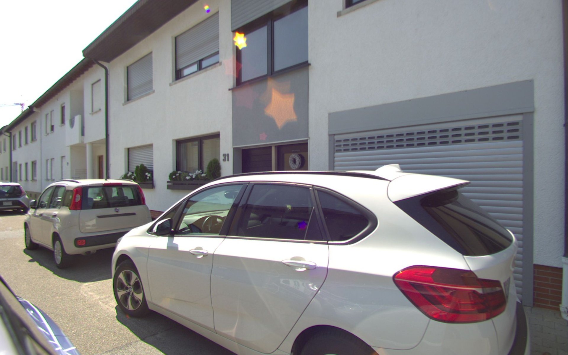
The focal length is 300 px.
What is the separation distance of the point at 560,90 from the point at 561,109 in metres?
0.20

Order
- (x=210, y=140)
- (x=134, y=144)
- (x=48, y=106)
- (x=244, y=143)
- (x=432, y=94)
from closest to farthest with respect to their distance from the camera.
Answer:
(x=432, y=94) < (x=244, y=143) < (x=210, y=140) < (x=134, y=144) < (x=48, y=106)

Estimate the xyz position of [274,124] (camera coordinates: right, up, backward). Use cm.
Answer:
(-11, 99, -574)

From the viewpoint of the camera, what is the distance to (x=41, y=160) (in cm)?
1986

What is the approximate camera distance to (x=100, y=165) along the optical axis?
16.0m

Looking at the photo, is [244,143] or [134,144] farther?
[134,144]

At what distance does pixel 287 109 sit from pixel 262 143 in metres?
0.87

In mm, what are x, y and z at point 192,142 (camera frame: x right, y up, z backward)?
(-2423, 931, -8222)

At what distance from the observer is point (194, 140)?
7958mm

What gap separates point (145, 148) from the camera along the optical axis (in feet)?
31.7

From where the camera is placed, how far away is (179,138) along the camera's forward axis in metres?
8.08

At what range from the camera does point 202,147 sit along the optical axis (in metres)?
7.68

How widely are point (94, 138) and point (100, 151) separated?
341 cm

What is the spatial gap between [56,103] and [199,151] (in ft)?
47.1

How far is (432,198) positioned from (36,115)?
2657 centimetres

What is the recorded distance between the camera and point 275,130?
5.73 metres

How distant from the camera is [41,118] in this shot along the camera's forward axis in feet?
65.1

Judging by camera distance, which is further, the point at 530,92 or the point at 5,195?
the point at 5,195

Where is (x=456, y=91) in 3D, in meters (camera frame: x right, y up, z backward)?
(2.23, 1.04, -3.73)

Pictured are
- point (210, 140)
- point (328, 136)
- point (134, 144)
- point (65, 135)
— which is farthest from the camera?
point (65, 135)

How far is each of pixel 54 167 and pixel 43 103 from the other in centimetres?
419

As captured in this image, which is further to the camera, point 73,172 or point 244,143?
point 73,172

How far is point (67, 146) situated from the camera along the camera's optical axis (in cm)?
1493
